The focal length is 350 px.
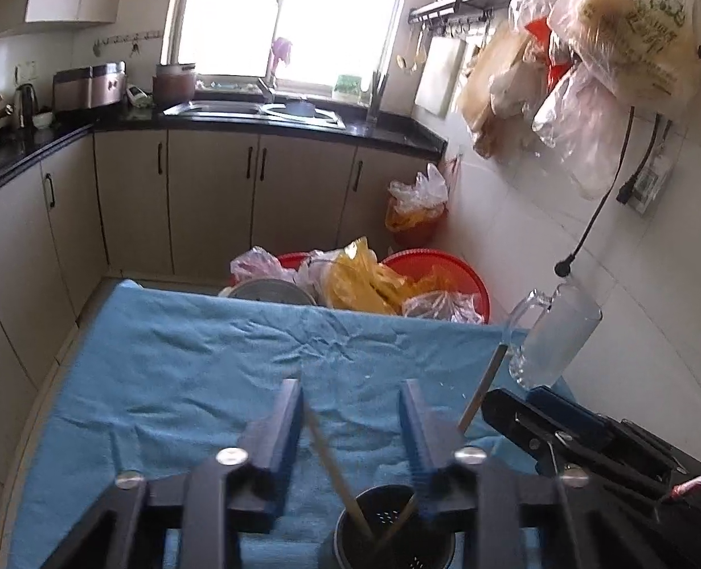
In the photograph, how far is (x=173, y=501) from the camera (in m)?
0.061

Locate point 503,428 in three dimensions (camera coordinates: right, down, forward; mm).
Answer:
(71, 66, 142)

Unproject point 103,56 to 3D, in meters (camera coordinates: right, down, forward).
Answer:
(-1.311, -1.238, 1.210)

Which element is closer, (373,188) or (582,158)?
(582,158)

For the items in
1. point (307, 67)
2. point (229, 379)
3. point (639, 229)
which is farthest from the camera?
point (307, 67)

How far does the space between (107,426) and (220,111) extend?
4.488 ft

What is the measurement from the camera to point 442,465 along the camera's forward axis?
73mm

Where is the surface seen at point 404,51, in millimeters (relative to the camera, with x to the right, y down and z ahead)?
(260, -1152, 1436)

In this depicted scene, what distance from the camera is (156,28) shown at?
1217 millimetres

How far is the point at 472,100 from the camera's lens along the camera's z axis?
2.902 ft

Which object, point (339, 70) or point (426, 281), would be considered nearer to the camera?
point (426, 281)

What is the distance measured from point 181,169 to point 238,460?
1397mm

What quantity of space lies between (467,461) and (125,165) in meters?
1.524

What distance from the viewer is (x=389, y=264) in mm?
948

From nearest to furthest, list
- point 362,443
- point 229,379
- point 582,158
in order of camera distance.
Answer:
1. point 362,443
2. point 229,379
3. point 582,158

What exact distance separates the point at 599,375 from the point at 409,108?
5.049 feet

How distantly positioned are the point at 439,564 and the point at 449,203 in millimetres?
1190

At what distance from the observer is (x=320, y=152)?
1250mm

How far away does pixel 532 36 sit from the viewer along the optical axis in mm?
546

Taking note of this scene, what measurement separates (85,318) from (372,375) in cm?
142.4

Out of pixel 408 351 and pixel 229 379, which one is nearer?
pixel 229 379

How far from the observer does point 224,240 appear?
142.9 centimetres

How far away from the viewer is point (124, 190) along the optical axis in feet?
3.987
